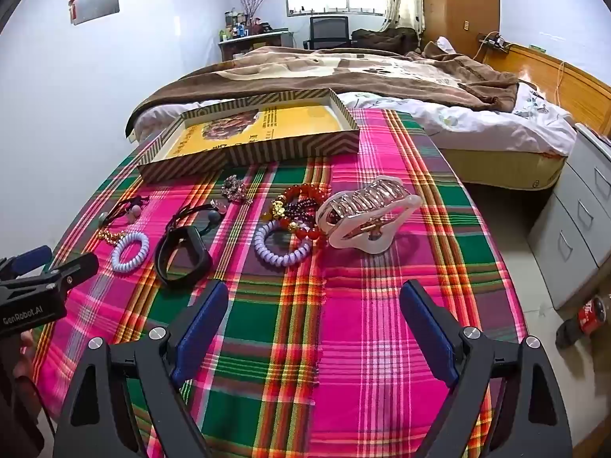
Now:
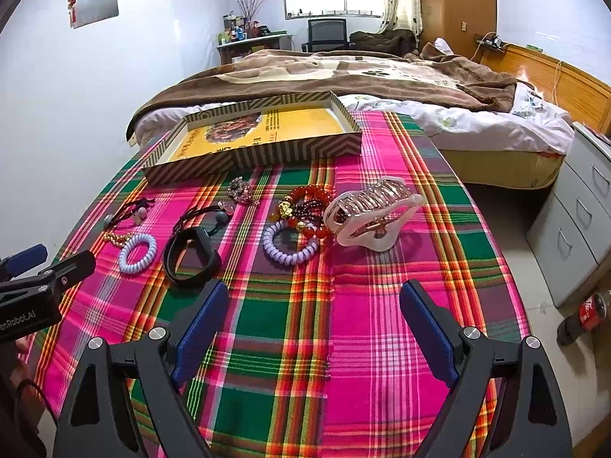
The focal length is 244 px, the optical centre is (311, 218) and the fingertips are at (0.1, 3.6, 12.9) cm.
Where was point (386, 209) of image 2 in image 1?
[382, 210]
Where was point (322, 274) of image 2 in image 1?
[313, 277]
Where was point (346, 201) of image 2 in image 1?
[339, 202]
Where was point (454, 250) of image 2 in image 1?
[452, 253]
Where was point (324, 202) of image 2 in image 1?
[318, 202]
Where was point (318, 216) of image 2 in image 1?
[312, 217]
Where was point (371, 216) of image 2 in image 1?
[366, 218]
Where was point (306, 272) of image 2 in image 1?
[297, 274]
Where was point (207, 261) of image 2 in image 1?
[197, 261]
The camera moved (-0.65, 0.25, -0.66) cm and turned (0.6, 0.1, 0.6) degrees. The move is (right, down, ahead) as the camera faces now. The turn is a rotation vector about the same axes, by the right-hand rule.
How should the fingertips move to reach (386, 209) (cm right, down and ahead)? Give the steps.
In image 1: (382, 210)
Lens distortion: small
Without the rotation = (382, 210) rotated by (-0.6, -0.1, -0.6) degrees = (381, 212)
Shift in x = 381 − 386 = -5 px, too small to triangulate
Depth ≈ 18.5 cm
Right of the camera ≈ 5.9 cm
Down from the camera ≈ -0.7 cm
From the fingertips = (right, down, depth) − fingertips = (5.9, -0.7, 18.5) − (0.1, 3.6, 12.9) = (5.8, -4.3, 5.6) cm
Between the fingers? no
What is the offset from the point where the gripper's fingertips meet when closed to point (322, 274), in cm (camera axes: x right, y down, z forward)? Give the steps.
In image 1: (313, 277)
Lens distortion: small
Without the rotation = (313, 277) rotated by (-0.6, -0.1, -0.6) degrees = (313, 280)
Shift in x = 313 − 322 = -9 px, too small to triangulate
Depth ≈ 19.5 cm
Right of the camera = (x − centre x) × depth / focal length = (322 − 311) × 19.5 / 244 = 0.9 cm
Down from the camera = (y − centre y) × depth / focal length = (274 − 218) × 19.5 / 244 = 4.5 cm
From the fingertips = (right, down, depth) − fingertips = (0.9, 4.5, 19.5) − (0.1, 3.6, 12.9) = (0.8, 0.9, 6.6) cm
Between the fingers? no
